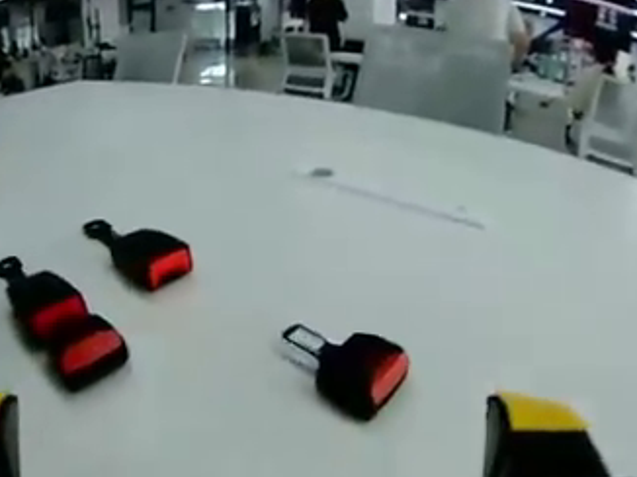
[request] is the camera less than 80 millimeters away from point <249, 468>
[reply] no
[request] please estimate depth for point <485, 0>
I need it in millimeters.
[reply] 2197
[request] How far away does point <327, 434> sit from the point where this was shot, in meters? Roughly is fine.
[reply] 0.23
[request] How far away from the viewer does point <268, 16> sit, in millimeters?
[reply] 5624
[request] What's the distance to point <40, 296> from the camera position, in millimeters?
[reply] 250
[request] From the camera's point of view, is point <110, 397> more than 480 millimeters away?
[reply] no
